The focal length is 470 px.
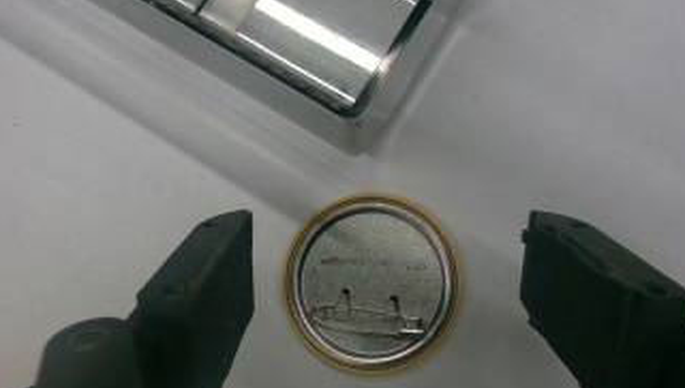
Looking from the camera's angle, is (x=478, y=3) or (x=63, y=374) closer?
(x=63, y=374)

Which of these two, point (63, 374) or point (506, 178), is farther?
point (506, 178)

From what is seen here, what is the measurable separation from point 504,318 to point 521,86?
0.197 ft

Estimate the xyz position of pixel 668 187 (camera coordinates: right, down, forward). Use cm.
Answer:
(8.3, -0.2, 11.7)

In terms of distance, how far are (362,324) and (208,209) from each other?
5.0cm

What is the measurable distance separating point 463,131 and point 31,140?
0.384 ft

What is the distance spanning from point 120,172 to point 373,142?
0.068m

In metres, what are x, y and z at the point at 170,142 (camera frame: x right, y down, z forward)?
(-0.046, -0.014, 0.126)

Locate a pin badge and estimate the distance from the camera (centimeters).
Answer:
(373, 279), 11.7 centimeters

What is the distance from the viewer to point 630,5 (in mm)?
125

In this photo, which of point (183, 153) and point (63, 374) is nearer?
point (63, 374)

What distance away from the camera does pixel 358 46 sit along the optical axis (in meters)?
0.126

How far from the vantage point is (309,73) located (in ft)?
0.411

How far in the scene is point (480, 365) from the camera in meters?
0.113

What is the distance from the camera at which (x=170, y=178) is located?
4.90 inches

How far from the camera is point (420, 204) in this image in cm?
12.0

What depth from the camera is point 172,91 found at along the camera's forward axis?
0.128 m

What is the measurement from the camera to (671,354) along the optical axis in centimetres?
6.0
